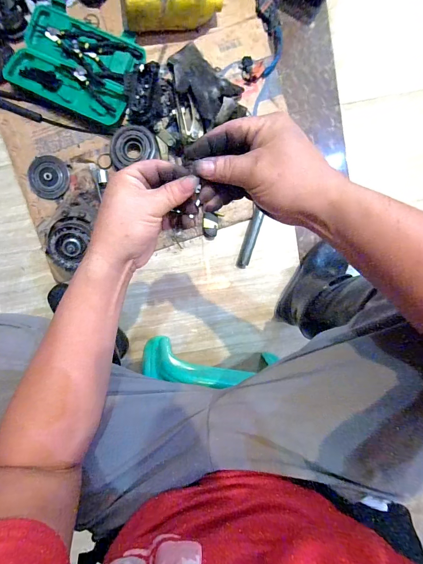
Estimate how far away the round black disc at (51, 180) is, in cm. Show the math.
Endpoints: (49, 155), (49, 200)
True span ≈ 11.5 cm
Span in pixels = 200 − 155 = 45 px
Focal length ≈ 290 px
Distance from the camera = focal length × true span / span in pixels = 290 × 11.5 / 45 = 74.1 cm
